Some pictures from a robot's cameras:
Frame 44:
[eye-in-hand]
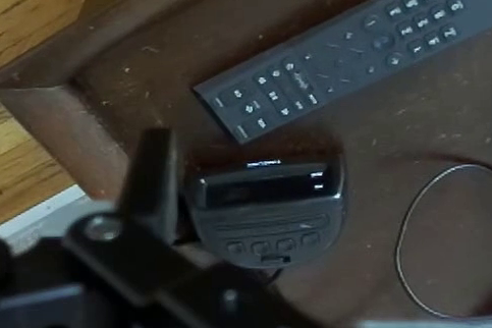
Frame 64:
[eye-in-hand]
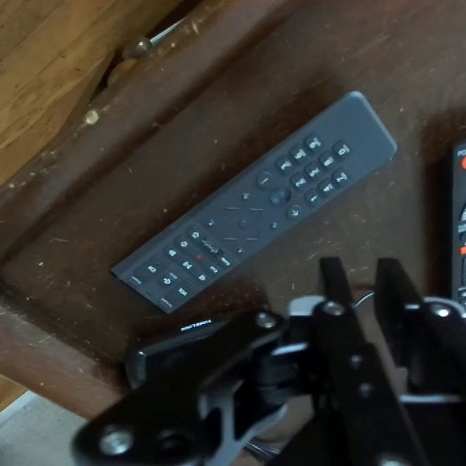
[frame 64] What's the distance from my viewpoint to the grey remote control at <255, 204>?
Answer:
Relative to the camera, the grey remote control at <255, 204> sits at a depth of 10 inches.
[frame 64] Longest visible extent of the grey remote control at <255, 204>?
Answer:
Taking its longest dimension, the grey remote control at <255, 204> measures about 7 inches.
